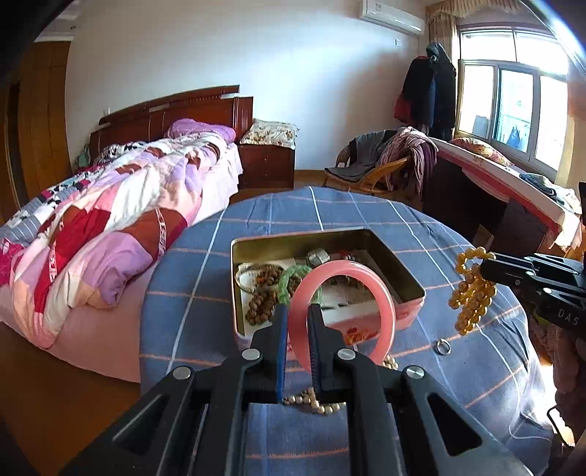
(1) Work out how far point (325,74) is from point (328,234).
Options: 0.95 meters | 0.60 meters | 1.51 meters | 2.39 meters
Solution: 2.39 meters
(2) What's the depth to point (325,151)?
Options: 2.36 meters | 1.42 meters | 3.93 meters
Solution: 2.36 meters
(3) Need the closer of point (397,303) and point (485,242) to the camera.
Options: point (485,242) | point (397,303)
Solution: point (397,303)
